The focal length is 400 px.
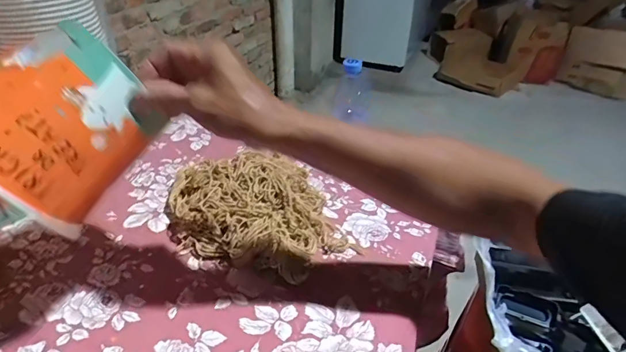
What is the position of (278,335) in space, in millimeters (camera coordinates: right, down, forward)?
(-37, 170, 432)

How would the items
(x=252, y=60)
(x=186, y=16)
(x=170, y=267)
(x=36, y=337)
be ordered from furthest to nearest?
(x=252, y=60)
(x=186, y=16)
(x=170, y=267)
(x=36, y=337)

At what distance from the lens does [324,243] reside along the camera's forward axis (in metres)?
0.53

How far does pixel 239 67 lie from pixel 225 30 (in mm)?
1878

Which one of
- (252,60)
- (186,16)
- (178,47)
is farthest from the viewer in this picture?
(252,60)

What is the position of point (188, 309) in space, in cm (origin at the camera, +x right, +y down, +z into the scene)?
(-13.9, 15.0, 45.3)

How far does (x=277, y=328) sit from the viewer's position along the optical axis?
1.438 ft

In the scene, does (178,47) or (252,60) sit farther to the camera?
(252,60)

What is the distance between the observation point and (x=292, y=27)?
2670 mm

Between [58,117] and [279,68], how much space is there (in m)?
2.45

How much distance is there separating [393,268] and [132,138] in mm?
337

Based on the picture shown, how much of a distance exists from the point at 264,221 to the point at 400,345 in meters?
0.21

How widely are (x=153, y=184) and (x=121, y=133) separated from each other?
1.023ft

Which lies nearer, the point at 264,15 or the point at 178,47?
the point at 178,47

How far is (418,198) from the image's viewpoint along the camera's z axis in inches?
14.93

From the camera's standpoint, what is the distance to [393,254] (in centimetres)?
52.7

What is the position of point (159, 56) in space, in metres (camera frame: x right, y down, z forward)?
(-0.133, -0.104, 0.350)

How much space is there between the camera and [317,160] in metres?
0.37

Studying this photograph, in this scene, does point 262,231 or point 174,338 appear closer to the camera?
point 174,338

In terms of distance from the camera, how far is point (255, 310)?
0.45 m

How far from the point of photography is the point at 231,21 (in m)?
2.07

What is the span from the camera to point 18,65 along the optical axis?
318 mm

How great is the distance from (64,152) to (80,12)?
1.431 ft
